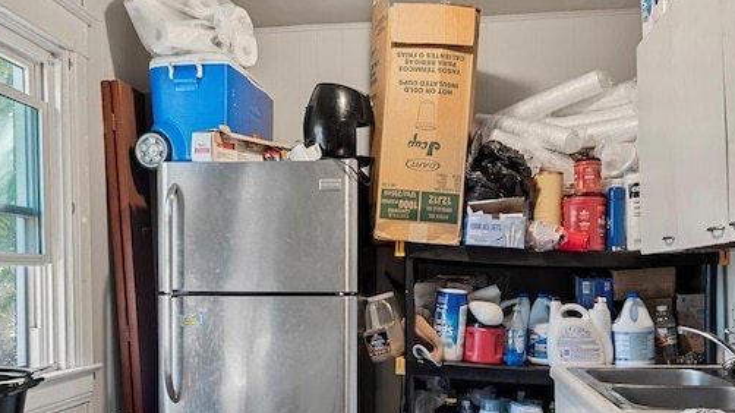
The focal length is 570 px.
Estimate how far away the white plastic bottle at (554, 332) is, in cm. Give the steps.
Endpoints: (555, 298), (551, 365)
Actual size ≈ 24.7 cm
Size in pixels = √((555 - 551)² + (365 - 298)²) = 67 px
Depth = focal length · actual size / size in pixels = 570 · 24.7 / 67 = 210.1 cm
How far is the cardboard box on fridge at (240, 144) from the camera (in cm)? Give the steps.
Endpoints: (190, 147), (290, 147)
Actual size ≈ 38.3 cm
Size in pixels = 290 - 190 = 100 px
Depth = focal length · actual size / size in pixels = 570 · 38.3 / 100 = 218.3 cm
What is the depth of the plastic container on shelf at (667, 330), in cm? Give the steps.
Endpoints: (665, 304), (667, 364)
Actual size ≈ 22.1 cm
Size in pixels = √((667 - 665)² + (364 - 304)²) = 60 px
Depth = focal length · actual size / size in pixels = 570 · 22.1 / 60 = 209.9 cm
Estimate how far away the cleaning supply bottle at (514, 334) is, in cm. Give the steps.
Endpoints: (517, 303), (514, 365)
Actual size ≈ 24.0 cm
Size in pixels = √((517 - 514)² + (365 - 303)²) = 62 px
Depth = focal length · actual size / size in pixels = 570 · 24.0 / 62 = 220.6 cm
